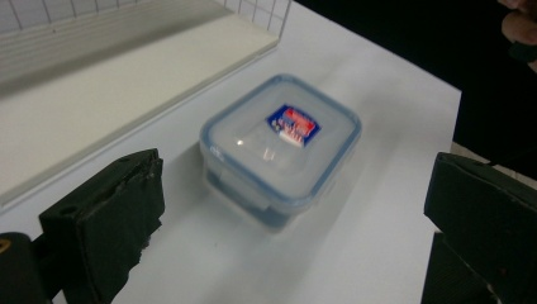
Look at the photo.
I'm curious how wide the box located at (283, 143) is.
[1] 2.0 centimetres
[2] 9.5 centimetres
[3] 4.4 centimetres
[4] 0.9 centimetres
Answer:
2
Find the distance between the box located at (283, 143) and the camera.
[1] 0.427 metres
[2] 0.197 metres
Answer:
2
